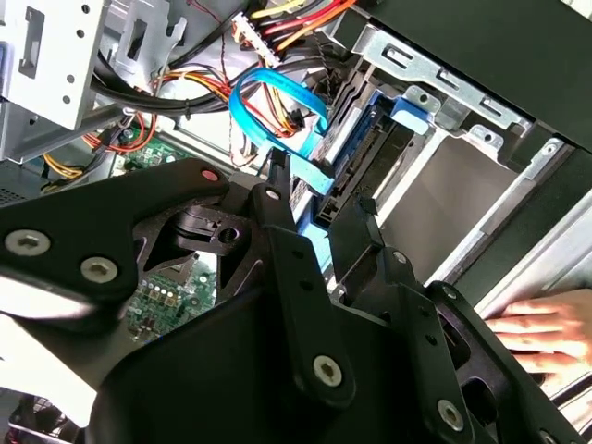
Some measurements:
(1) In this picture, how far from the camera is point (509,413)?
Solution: The distance between the lens and point (509,413) is 0.089 m.
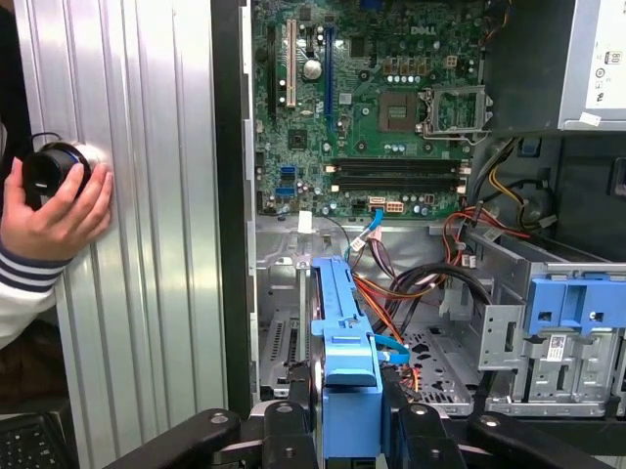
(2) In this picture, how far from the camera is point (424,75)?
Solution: The distance between the lens and point (424,75) is 0.411 m.
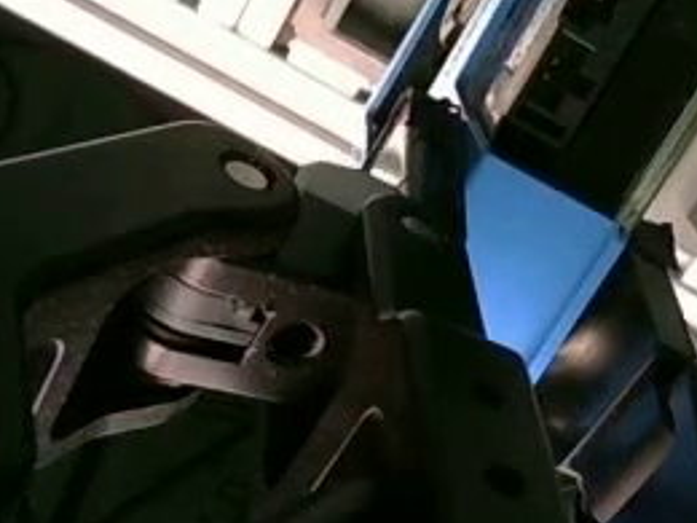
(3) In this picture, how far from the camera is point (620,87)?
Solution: The distance between the lens and point (620,87) is 0.132 m.
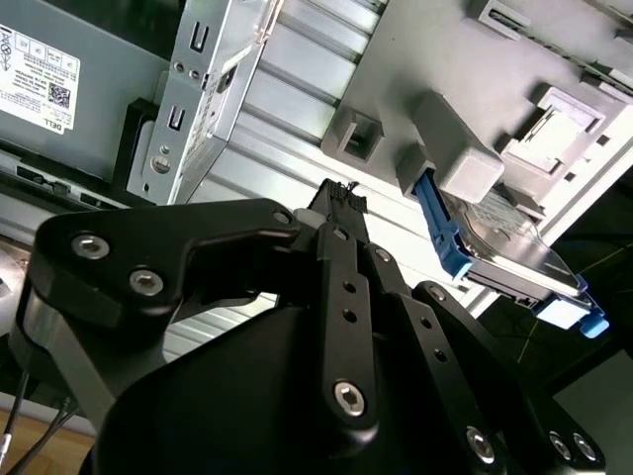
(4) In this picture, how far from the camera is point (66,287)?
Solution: The distance between the lens and point (66,287) is 0.066 m.
